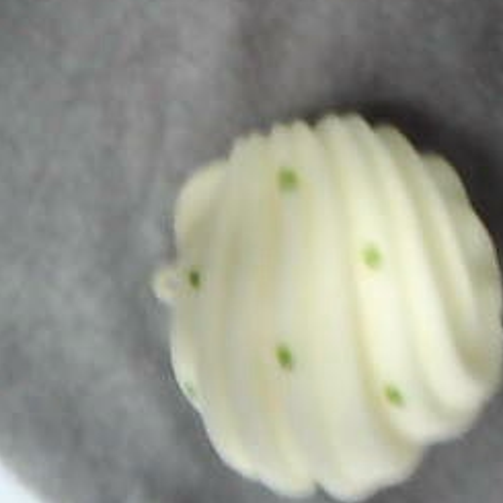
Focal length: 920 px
Find the true width of the ridged bun at [341, 302].
A: 2.1 inches B: 0.3 inches C: 1.0 inches D: 0.5 inches
A: 2.1 inches
If I'm looking through this camera, how far away is the ridged bun at [341, 302]?
A: 3.1 inches B: 9.0 inches C: 5.3 inches D: 1.8 inches
C: 5.3 inches
